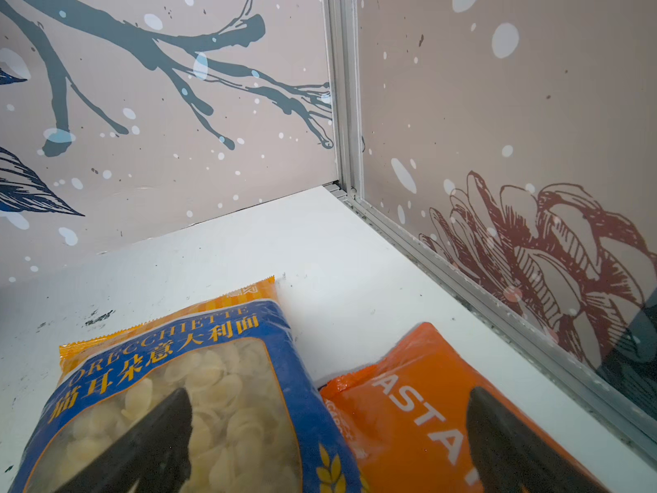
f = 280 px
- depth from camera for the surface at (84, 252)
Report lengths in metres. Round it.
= 0.42
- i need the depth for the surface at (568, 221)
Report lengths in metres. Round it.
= 0.23
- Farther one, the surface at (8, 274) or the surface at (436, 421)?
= surface at (8, 274)
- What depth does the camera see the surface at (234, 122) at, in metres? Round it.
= 0.43
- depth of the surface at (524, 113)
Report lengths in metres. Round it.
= 0.23
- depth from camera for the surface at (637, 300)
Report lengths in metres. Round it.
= 0.20
